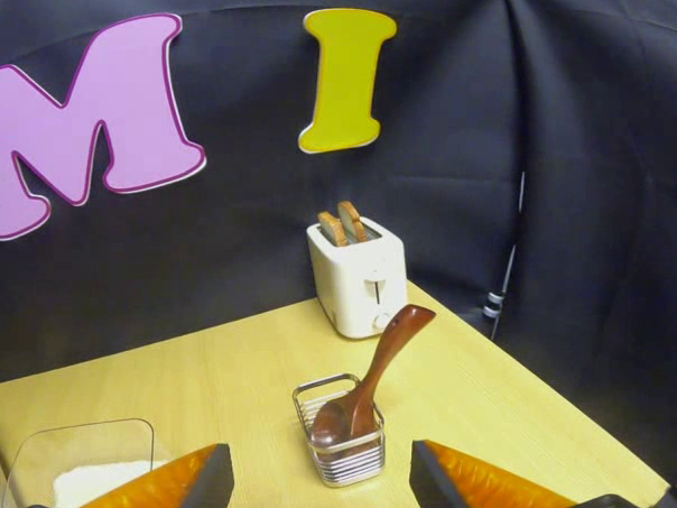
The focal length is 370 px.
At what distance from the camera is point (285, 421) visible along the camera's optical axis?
421 millimetres

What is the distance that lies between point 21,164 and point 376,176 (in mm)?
605

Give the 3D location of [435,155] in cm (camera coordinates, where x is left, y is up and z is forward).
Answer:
(-19.0, 22.2, 66.4)

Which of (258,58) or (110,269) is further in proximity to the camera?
(110,269)

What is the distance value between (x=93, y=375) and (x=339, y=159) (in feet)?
2.15

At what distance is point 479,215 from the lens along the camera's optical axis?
0.72 meters

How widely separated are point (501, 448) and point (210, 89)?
2.139 ft

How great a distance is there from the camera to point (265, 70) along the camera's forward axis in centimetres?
47.0

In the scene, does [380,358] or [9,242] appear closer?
[380,358]

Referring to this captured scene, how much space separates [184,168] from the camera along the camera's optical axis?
0.48 m

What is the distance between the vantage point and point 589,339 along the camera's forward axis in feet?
1.90

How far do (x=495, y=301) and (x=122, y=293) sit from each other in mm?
799

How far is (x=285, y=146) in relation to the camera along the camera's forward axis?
55.8 cm

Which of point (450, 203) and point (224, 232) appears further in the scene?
point (450, 203)

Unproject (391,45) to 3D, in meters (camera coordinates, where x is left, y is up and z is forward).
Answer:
(-0.102, 0.425, 0.536)

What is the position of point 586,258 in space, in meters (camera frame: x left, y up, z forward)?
(-0.473, 0.008, 0.566)

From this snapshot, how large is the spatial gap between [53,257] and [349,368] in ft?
1.69

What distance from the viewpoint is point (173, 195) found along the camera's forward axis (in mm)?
503

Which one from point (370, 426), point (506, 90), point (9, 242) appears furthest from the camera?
point (506, 90)

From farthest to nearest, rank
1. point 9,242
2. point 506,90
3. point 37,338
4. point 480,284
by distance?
point 480,284
point 506,90
point 37,338
point 9,242

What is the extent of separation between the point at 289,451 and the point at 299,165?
0.49 metres

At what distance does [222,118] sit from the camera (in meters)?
0.48

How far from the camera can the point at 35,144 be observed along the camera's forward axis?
1.112ft
